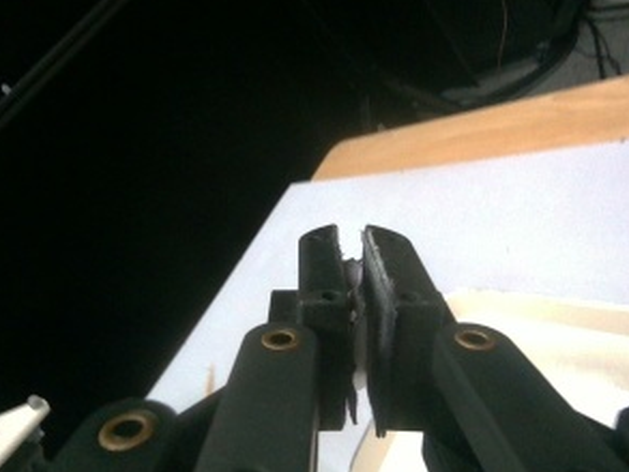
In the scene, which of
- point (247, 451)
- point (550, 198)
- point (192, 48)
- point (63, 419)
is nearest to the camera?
point (247, 451)

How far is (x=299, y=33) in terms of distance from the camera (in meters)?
1.380

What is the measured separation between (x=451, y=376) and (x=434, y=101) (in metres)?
1.600

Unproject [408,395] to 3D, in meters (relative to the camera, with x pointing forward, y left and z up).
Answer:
(0.083, -0.017, -0.028)

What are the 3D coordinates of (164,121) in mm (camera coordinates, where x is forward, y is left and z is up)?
(1151, 373, 285)

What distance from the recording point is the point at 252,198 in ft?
4.258

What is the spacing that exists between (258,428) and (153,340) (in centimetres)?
117.5

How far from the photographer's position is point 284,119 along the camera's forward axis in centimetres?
136.0

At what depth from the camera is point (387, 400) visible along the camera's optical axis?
84 millimetres

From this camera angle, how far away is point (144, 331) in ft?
3.695

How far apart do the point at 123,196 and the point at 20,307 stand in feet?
1.073

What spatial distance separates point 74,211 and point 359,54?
38.24 inches

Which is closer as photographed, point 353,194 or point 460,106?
point 353,194

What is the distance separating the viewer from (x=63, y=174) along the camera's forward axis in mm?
1024

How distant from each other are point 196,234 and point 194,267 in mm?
83

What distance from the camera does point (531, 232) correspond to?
0.320m

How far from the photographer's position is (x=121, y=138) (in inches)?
42.98

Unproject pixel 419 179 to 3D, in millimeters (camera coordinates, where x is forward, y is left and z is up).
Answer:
(451, -101, 54)

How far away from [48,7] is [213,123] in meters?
0.437

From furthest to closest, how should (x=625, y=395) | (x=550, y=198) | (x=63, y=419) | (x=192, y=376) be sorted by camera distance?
(x=63, y=419) > (x=192, y=376) > (x=550, y=198) > (x=625, y=395)

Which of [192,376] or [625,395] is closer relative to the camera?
[625,395]

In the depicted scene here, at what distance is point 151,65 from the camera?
113.0cm

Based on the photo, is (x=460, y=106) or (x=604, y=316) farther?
(x=460, y=106)
